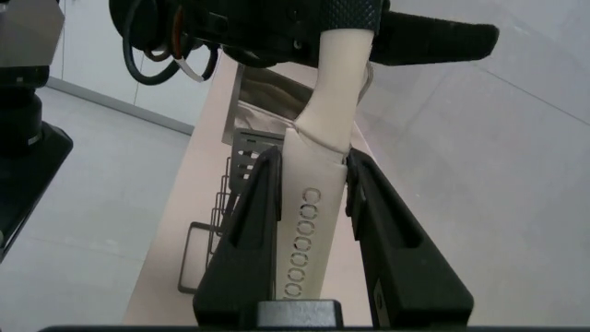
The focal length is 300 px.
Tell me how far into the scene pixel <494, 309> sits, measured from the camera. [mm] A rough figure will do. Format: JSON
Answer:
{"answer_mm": 537}
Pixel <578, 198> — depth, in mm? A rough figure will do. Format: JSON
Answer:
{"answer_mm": 463}
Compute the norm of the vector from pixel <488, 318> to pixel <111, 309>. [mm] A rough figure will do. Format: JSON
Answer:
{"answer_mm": 1121}
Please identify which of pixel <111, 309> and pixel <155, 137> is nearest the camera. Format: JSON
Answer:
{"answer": "pixel <111, 309>"}
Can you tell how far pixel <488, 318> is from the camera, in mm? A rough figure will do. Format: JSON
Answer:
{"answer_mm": 543}
